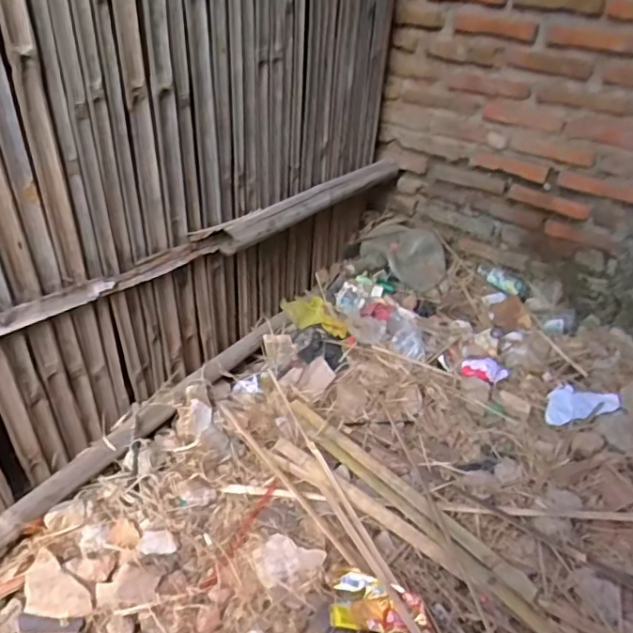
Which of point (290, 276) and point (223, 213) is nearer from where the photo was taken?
point (223, 213)

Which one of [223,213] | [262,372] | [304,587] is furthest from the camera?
[262,372]

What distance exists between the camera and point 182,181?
1.06m

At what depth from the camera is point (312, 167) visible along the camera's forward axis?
1412mm

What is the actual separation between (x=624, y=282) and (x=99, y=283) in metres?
1.30

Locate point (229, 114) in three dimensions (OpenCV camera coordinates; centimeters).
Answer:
(-16.9, -39.3, 110.5)

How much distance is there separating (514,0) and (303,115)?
64.3 cm

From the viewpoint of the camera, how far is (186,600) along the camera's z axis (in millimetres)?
855

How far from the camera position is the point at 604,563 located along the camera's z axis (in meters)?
0.94

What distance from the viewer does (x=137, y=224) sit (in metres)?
0.99

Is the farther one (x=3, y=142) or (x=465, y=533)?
(x=465, y=533)

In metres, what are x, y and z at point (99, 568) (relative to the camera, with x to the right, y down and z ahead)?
(-0.328, 0.381, 0.861)

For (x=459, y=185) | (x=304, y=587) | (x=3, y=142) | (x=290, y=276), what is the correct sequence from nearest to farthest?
(x=3, y=142)
(x=304, y=587)
(x=290, y=276)
(x=459, y=185)

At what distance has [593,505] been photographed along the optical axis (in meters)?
1.05

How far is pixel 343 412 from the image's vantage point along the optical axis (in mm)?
1241

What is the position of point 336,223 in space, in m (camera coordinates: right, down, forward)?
(0.057, -0.266, 1.623)

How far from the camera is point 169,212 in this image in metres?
1.05

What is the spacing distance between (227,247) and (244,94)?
30.3 centimetres

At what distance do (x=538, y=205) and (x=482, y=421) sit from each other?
72.2cm

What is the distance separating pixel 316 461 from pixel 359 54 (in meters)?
1.01

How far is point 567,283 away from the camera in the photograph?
1659 millimetres

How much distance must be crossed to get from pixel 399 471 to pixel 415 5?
128.3cm

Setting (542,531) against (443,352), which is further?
(443,352)
